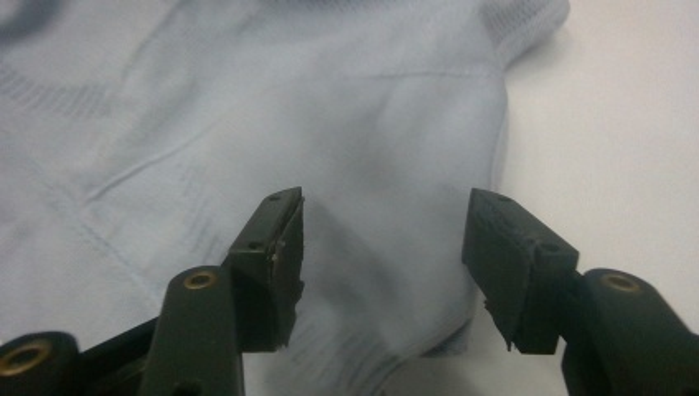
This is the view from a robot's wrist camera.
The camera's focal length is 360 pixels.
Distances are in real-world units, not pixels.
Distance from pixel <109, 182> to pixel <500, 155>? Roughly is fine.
Close to 0.18 metres.
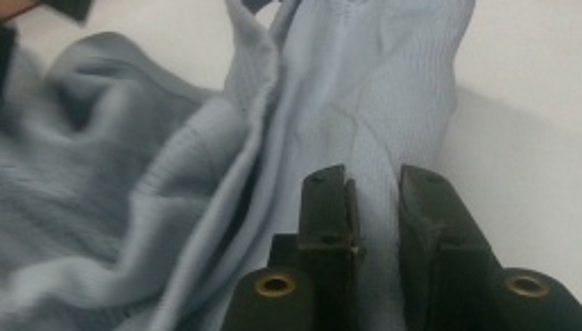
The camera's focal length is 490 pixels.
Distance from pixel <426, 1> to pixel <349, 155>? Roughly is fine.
Close to 0.08 metres.
